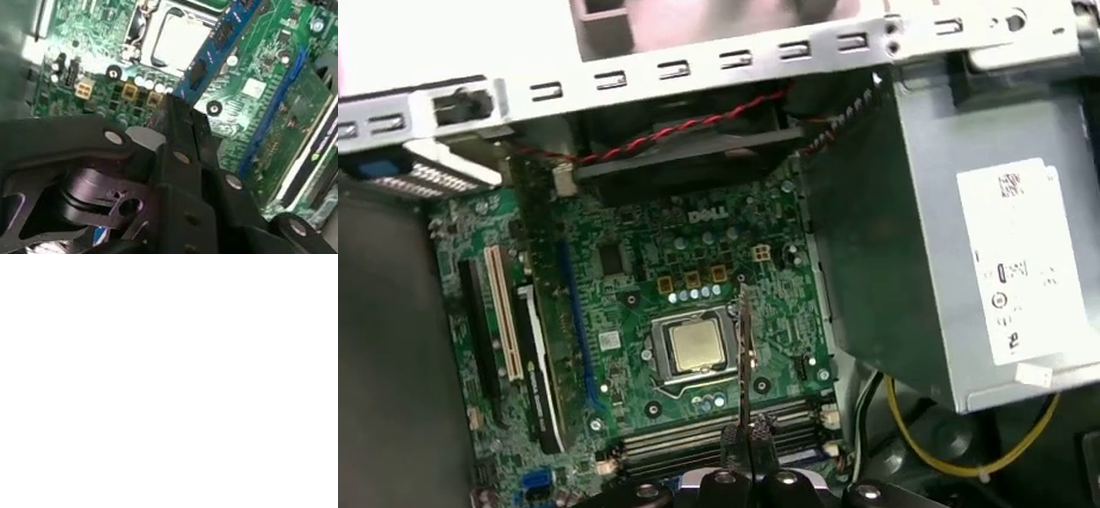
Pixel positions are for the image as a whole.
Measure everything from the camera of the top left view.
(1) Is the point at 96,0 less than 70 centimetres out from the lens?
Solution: yes
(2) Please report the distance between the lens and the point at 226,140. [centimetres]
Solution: 34.2 centimetres
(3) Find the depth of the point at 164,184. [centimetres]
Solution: 10.9 centimetres
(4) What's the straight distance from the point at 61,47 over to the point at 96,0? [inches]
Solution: 1.6 inches
